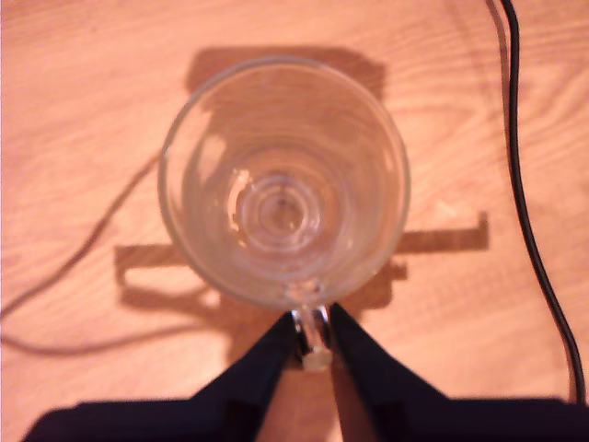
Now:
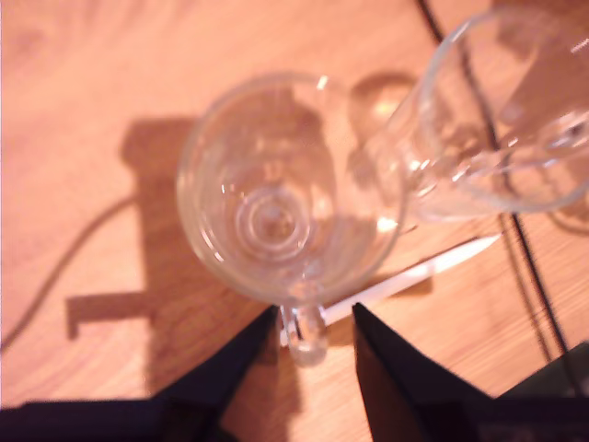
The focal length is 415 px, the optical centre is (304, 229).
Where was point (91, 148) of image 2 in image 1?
[146, 350]
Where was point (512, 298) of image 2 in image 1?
out of view
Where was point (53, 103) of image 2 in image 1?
[116, 299]
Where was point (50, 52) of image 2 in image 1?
[118, 244]
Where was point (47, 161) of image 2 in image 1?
[102, 359]
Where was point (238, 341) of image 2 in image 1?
on the gripper
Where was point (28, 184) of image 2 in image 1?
[81, 381]
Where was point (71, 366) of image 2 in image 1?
out of view
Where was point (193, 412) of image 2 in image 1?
on the gripper
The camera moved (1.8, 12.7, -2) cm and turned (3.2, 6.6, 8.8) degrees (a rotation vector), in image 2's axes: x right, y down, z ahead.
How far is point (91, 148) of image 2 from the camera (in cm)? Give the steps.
In image 1: (146, 350)
Lens distortion: small
Without the rotation = (146, 350) rotated by (-3.2, -6.6, -8.8) degrees = (109, 411)
Disparity in y = 411 − 148 = 263 px
Pixels from centre = 411 − 229 = 182 px
Depth = (focal length × move down − pixels from centre × move ahead) / disparity = (415 × 12.7 − 182 × (-2)) / 263 = (5270.5 − (-364)) / 263 = 5634.5 / 263 = 21.4 cm
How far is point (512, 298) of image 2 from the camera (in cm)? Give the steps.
In image 1: out of view, so can't triangulate
Estimated depth ≈ 24.0 cm
